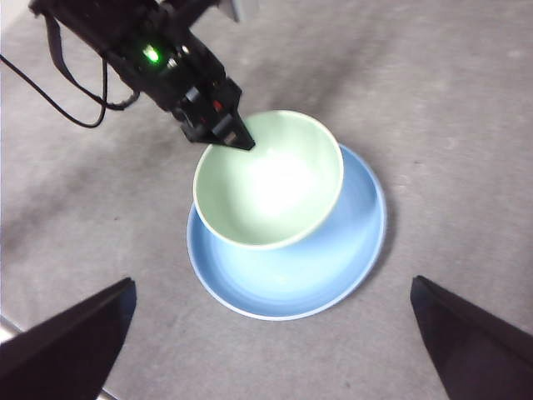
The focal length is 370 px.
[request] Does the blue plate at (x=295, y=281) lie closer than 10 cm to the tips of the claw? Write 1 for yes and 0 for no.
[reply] 0
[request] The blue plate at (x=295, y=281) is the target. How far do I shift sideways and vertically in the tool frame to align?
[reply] 2.1 cm right; 13.3 cm down
